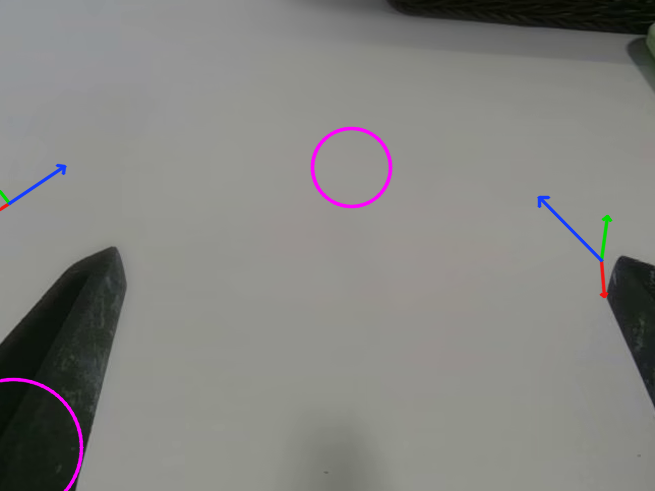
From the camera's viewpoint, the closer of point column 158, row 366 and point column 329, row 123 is point column 158, row 366.
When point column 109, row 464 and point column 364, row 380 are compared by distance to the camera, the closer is point column 109, row 464.
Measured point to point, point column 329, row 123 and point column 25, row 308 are 17.8cm apart.
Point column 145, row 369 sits 21.5cm from the camera.
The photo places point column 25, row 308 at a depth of 23.2cm.
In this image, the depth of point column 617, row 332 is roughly 24.2cm.
